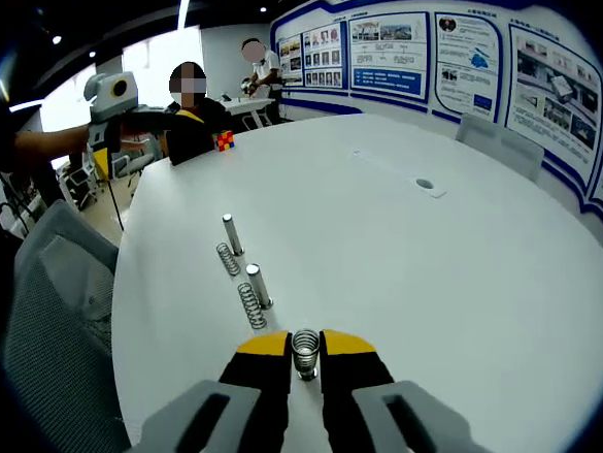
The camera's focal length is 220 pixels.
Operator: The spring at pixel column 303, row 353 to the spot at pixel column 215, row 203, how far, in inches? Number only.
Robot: 13.4
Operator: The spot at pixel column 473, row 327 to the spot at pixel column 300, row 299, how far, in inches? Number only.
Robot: 7.7
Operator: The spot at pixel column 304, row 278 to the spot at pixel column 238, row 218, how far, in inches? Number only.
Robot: 6.3
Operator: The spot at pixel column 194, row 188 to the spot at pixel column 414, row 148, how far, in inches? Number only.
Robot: 25.2
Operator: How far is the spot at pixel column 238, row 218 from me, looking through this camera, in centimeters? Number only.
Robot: 33.8
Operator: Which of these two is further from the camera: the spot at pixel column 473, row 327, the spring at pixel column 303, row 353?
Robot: spot at pixel column 473, row 327
